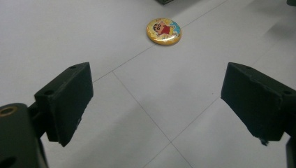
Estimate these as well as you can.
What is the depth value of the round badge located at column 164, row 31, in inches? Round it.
Approximately 7 in.
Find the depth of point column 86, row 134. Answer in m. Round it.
Roughly 0.13 m from the viewpoint.
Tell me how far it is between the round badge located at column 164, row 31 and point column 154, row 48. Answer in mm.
Approximately 25 mm.
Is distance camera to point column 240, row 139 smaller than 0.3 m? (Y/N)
Y.
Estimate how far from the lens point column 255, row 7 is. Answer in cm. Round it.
Roughly 22 cm from the viewpoint.
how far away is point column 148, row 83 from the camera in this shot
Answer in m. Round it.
Roughly 0.16 m from the viewpoint.
